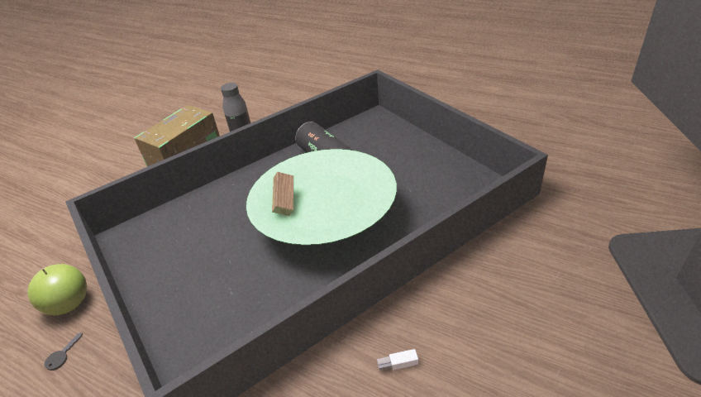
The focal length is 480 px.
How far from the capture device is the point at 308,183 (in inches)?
29.74

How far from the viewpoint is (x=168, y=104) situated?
1088mm

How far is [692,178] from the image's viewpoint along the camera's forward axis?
74.5cm

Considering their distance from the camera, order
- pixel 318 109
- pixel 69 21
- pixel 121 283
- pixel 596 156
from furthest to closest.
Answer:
pixel 69 21
pixel 318 109
pixel 596 156
pixel 121 283

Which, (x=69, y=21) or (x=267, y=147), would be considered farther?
(x=69, y=21)

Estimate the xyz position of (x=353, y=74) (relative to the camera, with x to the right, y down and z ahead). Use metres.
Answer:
(0.007, -0.291, 1.121)

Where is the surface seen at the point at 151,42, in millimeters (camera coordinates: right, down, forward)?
(-576, -452, 1389)

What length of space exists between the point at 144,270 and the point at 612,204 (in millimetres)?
698

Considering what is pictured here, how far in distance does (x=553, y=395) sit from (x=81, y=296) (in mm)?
596

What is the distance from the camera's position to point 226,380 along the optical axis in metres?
0.51

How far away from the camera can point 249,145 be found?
0.85 m

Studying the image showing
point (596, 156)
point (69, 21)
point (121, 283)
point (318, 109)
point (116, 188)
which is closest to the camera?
point (121, 283)

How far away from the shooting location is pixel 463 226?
65.5 centimetres

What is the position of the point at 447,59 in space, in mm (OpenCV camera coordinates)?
(229, -327, 1132)

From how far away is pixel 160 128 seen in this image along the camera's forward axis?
84.6cm

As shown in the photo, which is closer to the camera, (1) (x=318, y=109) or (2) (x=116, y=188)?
(2) (x=116, y=188)

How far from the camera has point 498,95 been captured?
98.7 centimetres

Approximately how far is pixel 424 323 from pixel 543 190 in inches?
12.45

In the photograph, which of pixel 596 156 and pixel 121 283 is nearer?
pixel 121 283

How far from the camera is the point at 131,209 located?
0.78 m

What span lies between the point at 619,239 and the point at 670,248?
60 millimetres

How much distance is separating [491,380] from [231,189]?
1.685 ft

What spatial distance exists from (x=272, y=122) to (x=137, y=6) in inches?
44.63
